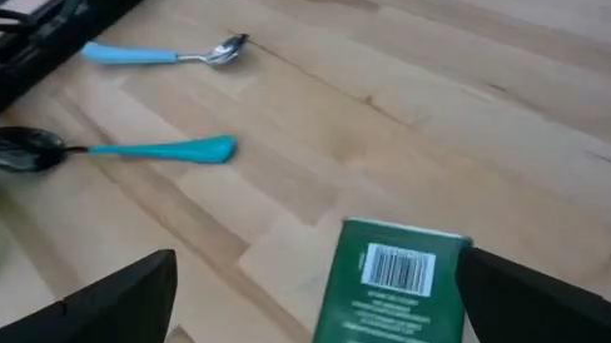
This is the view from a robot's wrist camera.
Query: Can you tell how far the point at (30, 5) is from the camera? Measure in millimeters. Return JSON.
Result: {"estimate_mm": 434}
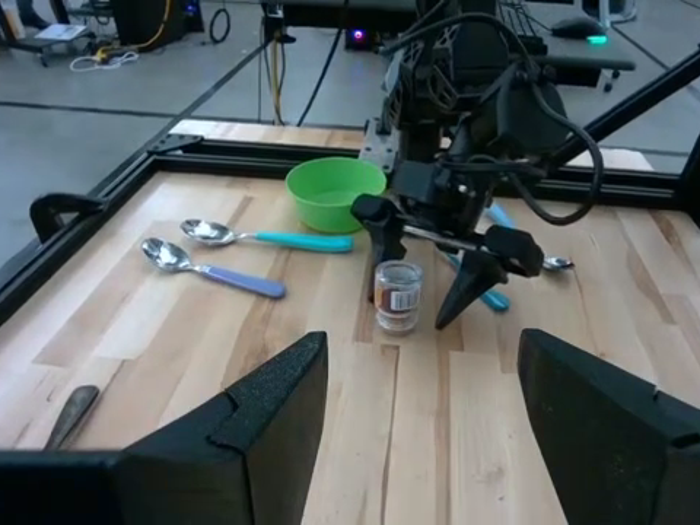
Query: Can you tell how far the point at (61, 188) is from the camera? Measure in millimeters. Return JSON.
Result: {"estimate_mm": 2481}
